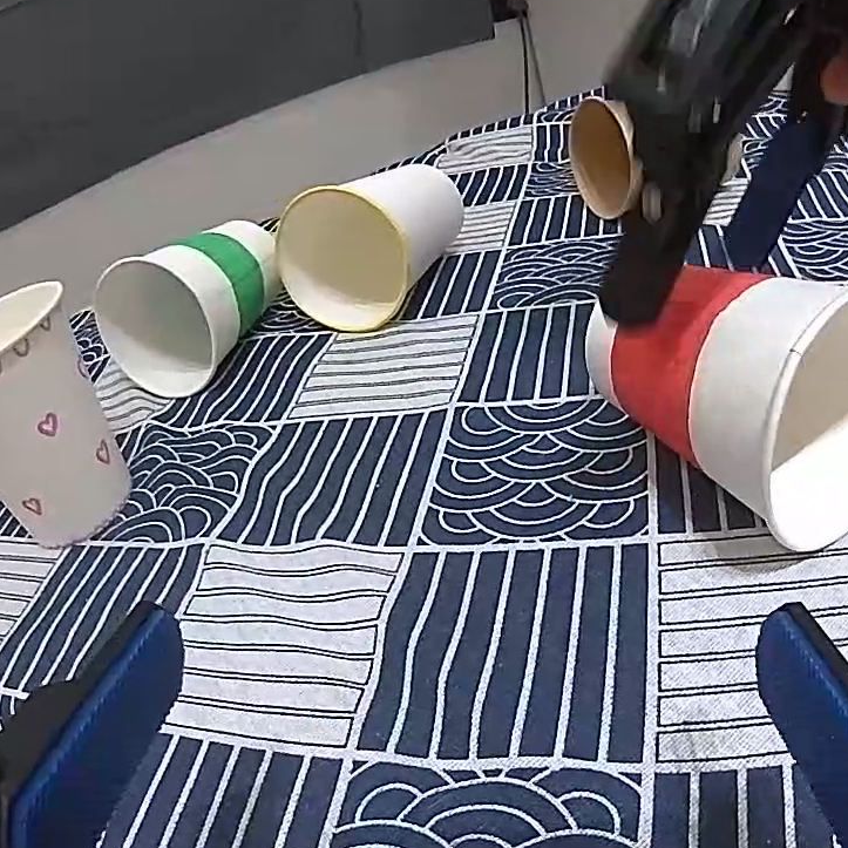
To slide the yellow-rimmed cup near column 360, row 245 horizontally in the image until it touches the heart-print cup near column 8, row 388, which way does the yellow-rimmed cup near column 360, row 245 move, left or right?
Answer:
Left.
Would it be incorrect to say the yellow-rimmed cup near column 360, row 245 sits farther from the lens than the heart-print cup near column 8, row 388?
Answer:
No.
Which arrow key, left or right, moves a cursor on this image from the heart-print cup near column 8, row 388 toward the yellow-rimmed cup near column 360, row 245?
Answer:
Right.
